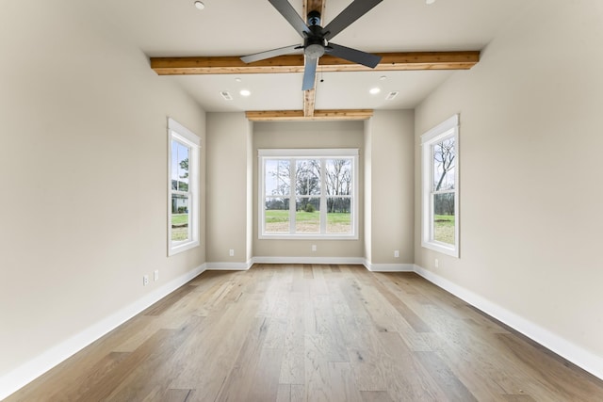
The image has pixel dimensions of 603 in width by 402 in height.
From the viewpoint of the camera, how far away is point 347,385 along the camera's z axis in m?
1.69

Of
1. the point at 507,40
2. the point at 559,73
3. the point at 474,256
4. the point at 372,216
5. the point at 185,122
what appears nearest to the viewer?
the point at 559,73

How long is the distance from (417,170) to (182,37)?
3975 millimetres

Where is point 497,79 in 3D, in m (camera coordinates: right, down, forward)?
(2.04, -1.27, 2.73)

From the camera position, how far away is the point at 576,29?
1962 mm

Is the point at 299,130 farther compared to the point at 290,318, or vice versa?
the point at 299,130

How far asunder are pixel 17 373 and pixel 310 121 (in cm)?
495

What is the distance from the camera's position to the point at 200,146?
14.9ft

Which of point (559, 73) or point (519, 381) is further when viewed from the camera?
point (559, 73)

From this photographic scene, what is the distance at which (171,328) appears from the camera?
2502mm

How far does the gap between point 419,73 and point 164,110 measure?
133 inches

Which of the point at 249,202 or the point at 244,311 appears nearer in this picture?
the point at 244,311

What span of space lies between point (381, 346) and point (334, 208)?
11.3 ft

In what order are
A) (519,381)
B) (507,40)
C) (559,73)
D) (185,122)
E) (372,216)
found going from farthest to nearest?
(372,216), (185,122), (507,40), (559,73), (519,381)

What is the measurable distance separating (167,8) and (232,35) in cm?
61

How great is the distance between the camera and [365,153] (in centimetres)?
520

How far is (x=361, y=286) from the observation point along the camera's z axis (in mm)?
3805

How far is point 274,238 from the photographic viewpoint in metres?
5.31

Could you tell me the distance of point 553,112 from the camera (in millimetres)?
2127

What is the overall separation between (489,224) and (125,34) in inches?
169

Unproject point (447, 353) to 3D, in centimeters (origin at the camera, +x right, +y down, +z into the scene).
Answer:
(115, 121, 206)

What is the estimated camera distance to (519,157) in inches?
97.0

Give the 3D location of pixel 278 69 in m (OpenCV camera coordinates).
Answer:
(-0.28, -1.58, 3.13)
